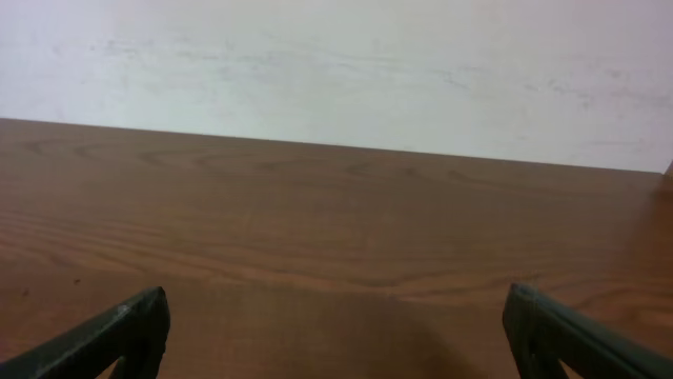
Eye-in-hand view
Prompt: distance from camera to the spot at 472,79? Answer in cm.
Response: 54 cm

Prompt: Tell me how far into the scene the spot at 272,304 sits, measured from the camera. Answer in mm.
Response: 305 mm

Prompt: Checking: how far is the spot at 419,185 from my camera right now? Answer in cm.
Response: 51 cm

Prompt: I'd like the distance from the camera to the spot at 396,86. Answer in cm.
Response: 56 cm

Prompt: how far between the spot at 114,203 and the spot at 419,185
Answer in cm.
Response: 41 cm

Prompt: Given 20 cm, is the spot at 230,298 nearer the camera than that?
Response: no

